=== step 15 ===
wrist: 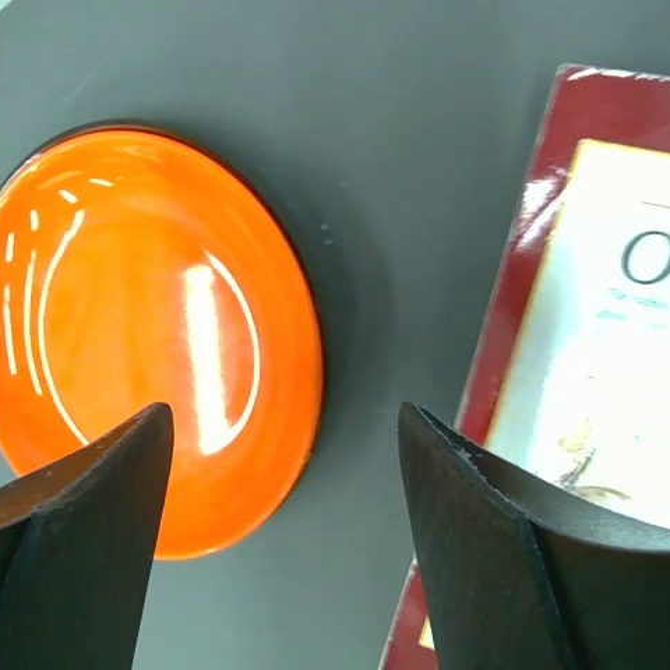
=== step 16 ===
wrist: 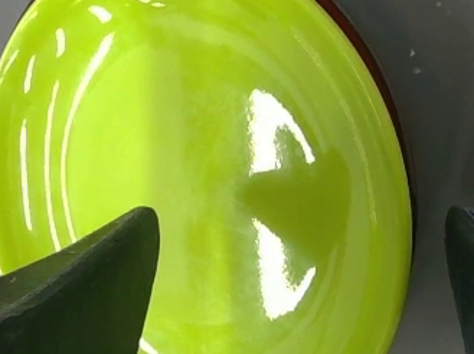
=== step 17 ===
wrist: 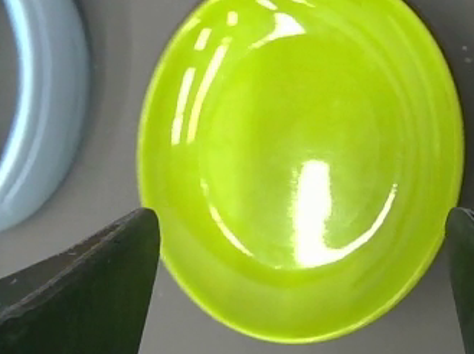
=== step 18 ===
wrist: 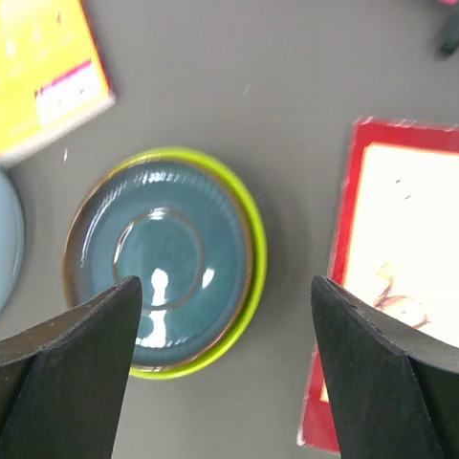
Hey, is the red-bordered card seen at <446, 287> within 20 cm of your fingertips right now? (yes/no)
yes
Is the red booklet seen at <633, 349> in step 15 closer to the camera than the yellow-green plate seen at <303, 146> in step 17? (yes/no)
yes
